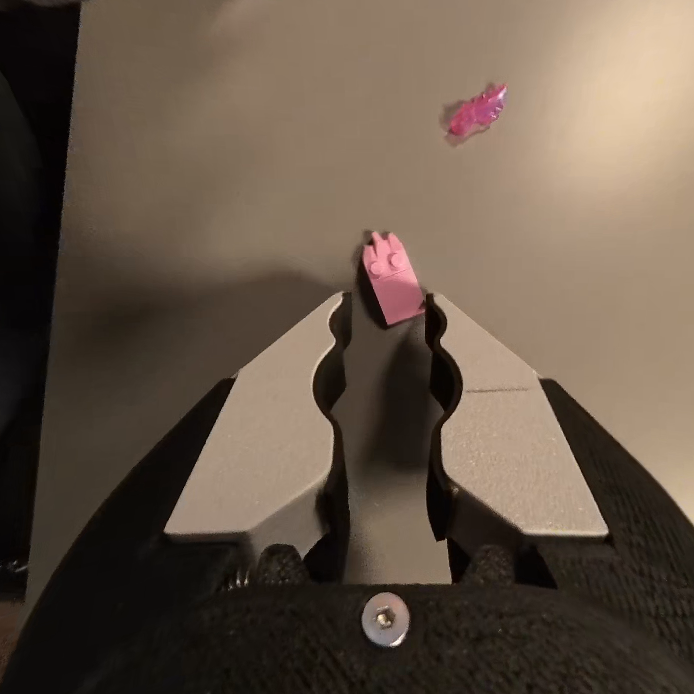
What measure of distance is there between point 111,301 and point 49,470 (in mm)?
68

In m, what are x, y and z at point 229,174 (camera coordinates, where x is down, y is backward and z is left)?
(-0.072, -0.175, 0.047)

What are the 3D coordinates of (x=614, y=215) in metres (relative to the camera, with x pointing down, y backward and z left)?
(-0.050, -0.145, -0.103)

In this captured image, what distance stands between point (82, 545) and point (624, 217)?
0.182 m

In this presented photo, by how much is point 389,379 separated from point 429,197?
74 millimetres

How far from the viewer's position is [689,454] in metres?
0.131

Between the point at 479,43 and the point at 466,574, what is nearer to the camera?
the point at 466,574

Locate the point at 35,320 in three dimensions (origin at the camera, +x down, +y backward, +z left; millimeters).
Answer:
(-17, -270, 185)

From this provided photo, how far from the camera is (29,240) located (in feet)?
0.870

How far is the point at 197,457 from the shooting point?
0.080 m

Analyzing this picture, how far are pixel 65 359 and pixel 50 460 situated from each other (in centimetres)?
3.8

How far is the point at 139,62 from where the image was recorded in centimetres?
18.9

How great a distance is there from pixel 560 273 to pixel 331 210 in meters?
0.092

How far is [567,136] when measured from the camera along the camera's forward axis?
15.1 cm

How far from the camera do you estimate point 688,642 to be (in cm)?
4.8

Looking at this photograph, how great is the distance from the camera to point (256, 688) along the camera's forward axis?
4.7 cm

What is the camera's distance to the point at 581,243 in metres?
0.146

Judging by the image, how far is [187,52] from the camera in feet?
0.610

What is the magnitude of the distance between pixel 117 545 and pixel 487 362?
80 millimetres
